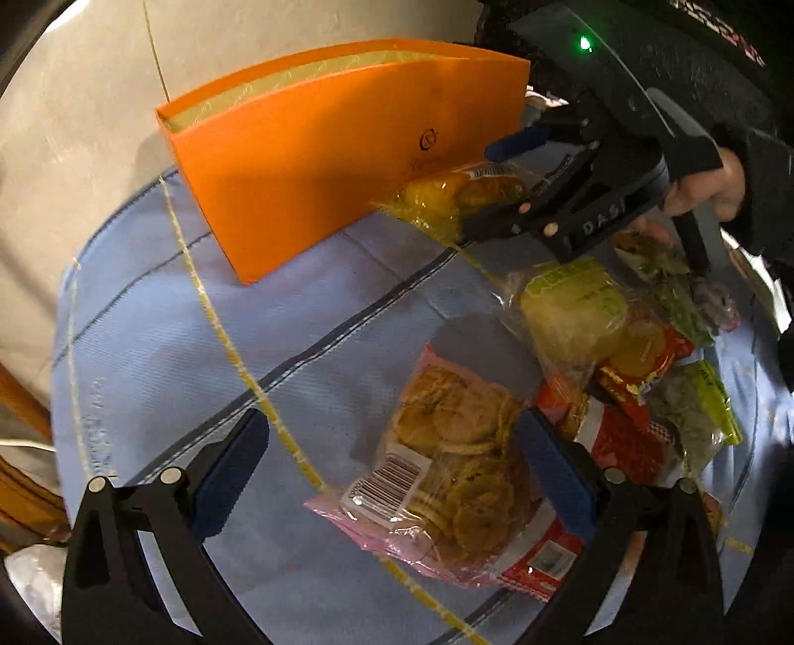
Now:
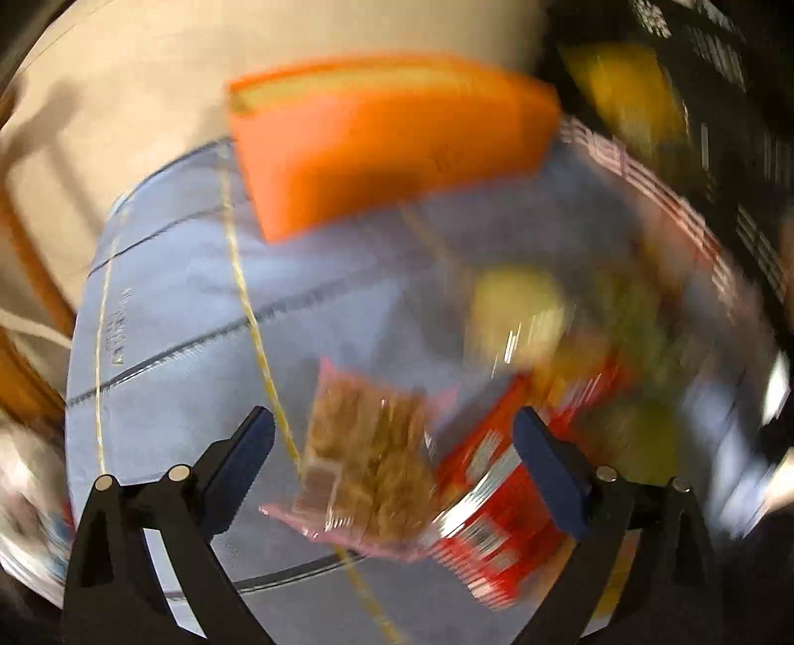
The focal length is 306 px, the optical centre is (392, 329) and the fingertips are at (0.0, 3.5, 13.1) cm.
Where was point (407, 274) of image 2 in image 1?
[436, 289]
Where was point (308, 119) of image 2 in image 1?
[254, 124]
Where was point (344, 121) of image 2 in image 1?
[295, 120]
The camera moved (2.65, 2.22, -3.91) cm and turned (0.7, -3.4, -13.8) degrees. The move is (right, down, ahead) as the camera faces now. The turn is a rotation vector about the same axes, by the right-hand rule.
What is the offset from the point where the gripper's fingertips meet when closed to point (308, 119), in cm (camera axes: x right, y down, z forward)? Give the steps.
In image 1: (254, 124)
Lens distortion: too large to triangulate
Depth ≈ 16.7 cm
Right of the camera ≈ -5.7 cm
Down from the camera ≈ -14.3 cm
Offset = (right, down, depth) - fingertips = (-5.7, -14.3, 16.7) - (0.0, 3.5, 13.1) = (-5.7, -17.8, 3.6) cm
Between the fingers? no
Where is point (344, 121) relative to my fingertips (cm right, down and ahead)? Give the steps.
In image 1: (295, 120)
Lens distortion: too large to triangulate
Depth ≈ 18.0 cm
Right of the camera ≈ -3.5 cm
Down from the camera ≈ -14.9 cm
Offset = (right, down, depth) - fingertips = (-3.5, -14.9, 18.0) - (0.0, 3.5, 13.1) = (-3.5, -18.4, 4.9) cm
Between the fingers? no
